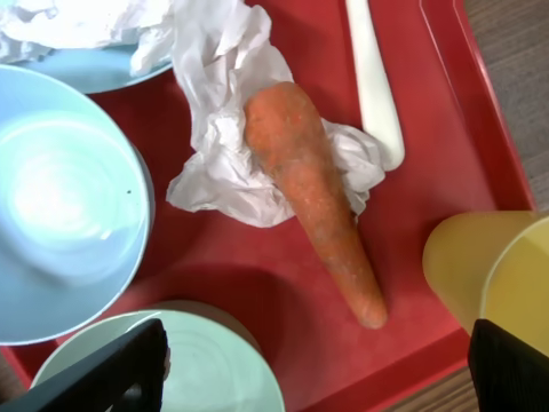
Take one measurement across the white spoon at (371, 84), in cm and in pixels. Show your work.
True span ≈ 1.6 cm
Edges: (358, 88), (386, 81)
Span in the image = sqrt((386 - 358)^2 + (88 - 81)^2) = 29 px
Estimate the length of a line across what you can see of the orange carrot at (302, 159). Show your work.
True span ≈ 11.6 cm
Edges: (260, 92), (376, 278)
Span in the image = sqrt((376 - 260)^2 + (278 - 92)^2) = 219 px
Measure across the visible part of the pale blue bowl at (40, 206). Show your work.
True span ≈ 11.4 cm
Edges: (54, 80), (54, 338)
Span in the image = 338 - 80 = 258 px
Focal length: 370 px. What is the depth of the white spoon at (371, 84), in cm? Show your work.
Depth = focal length * true span / span in the image = 370 * 1.6 / 29 = 20.4 cm
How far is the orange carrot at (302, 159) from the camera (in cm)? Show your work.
Depth = focal length * true span / span in the image = 370 * 11.6 / 219 = 19.6 cm
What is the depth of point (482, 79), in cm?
20.6
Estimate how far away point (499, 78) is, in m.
0.22
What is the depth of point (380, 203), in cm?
22.0
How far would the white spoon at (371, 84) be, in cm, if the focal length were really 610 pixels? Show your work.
Depth = focal length * true span / span in the image = 610 * 1.6 / 29 = 33.7 cm
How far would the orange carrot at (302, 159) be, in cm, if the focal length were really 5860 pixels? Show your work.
Depth = focal length * true span / span in the image = 5860 * 11.6 / 219 = 310.4 cm
